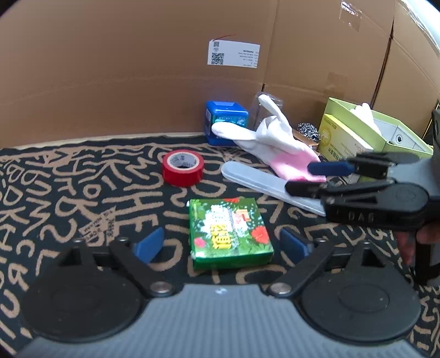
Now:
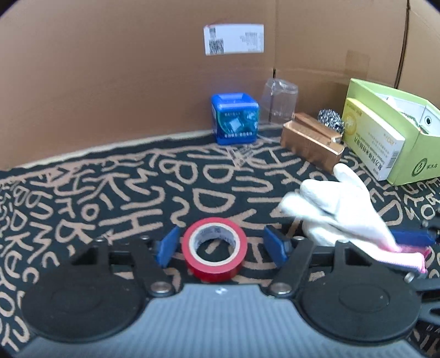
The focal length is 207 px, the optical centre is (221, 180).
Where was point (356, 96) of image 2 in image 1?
[332, 113]
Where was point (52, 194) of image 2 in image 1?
[51, 174]
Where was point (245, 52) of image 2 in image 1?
[241, 66]
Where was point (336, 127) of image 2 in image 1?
[313, 137]
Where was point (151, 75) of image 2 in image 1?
[157, 76]
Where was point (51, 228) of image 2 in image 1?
[50, 203]
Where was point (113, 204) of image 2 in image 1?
[115, 185]
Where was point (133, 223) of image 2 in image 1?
[135, 202]
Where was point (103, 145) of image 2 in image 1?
[100, 136]
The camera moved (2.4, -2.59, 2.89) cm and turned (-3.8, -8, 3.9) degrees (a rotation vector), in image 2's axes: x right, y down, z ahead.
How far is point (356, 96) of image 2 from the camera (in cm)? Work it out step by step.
Match in image 1: (332, 113)
Lens distortion: too large to triangulate
Depth by eye ≈ 25.1 cm
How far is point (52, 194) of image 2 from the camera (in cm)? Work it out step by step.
Match in image 1: (51, 174)
Lens distortion: too large to triangulate
Depth by eye ≈ 19.2 cm
